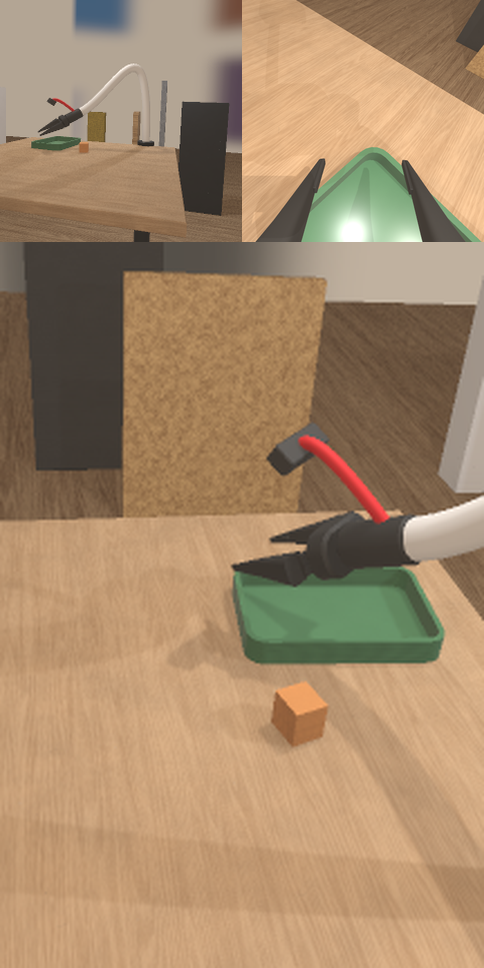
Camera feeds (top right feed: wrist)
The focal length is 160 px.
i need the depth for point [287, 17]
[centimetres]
Around 36.0 centimetres.
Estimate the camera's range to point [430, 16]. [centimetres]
Roughly 213.6 centimetres.
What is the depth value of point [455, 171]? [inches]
Estimated at 8.4 inches.
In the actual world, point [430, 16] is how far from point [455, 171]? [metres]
Looks like 2.519 metres.
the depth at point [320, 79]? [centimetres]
Close to 27.4 centimetres.
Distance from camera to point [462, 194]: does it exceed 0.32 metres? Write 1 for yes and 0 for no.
0
